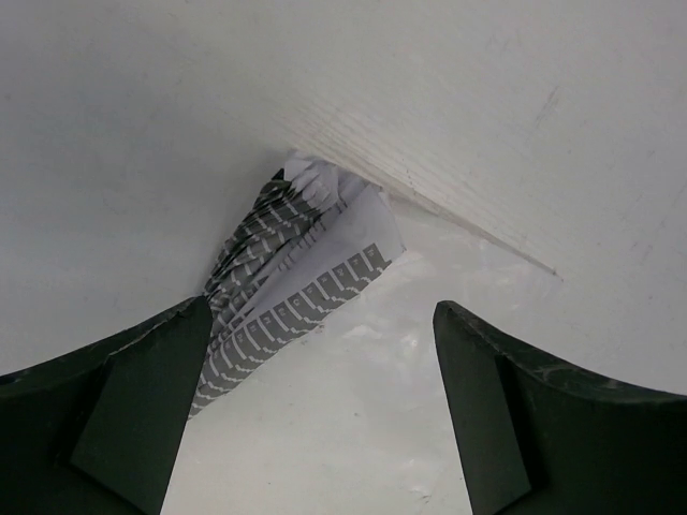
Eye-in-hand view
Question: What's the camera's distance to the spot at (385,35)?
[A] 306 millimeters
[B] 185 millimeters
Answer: B

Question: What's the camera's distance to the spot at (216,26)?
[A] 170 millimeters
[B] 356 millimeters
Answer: A

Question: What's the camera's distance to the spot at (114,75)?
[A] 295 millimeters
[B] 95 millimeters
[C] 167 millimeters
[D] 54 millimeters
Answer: C

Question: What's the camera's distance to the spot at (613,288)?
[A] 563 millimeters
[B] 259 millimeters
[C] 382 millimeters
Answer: B

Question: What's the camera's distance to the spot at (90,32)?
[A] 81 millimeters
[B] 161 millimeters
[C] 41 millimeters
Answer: B

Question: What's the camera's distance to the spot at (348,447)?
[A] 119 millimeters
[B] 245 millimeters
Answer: B

